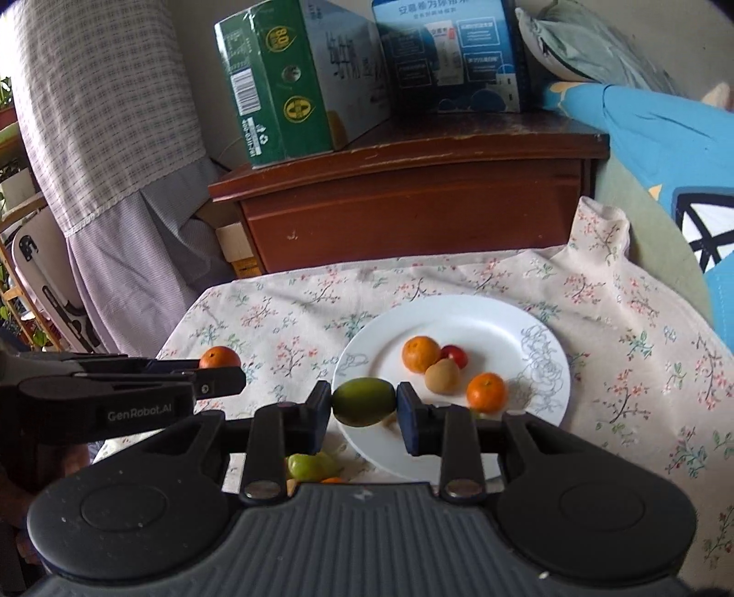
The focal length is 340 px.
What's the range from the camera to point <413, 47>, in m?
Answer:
Looking through the camera, point <413, 47> is about 0.451 metres away.
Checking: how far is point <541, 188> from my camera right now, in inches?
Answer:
Along the camera's viewing axis, point <541, 188> is 13.3 inches out.
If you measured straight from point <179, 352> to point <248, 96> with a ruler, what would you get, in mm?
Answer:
Straight-line distance, point <179, 352> to point <248, 96>: 329 millimetres.
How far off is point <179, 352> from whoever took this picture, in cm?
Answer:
Along the camera's viewing axis, point <179, 352> is 40.0 centimetres out.
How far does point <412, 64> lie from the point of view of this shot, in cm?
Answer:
The camera sees point <412, 64> at a depth of 47.4 centimetres.
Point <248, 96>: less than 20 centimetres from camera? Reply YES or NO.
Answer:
NO.
